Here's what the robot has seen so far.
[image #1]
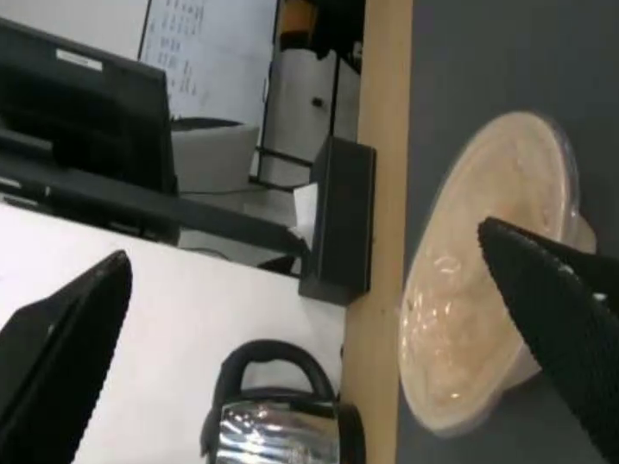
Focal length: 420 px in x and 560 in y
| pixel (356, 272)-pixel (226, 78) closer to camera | pixel (356, 272) |
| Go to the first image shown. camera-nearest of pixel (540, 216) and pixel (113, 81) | pixel (540, 216) |
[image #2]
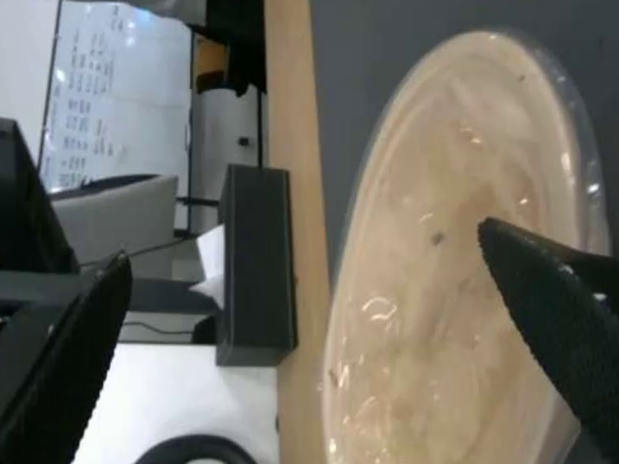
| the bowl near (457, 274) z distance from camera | 23.3 centimetres |
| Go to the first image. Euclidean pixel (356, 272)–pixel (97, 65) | 53.9 centimetres |
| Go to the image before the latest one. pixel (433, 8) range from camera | 64.9 centimetres |
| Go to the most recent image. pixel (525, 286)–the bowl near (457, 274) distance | 12.7 centimetres |
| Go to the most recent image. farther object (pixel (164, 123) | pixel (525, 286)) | pixel (164, 123) |
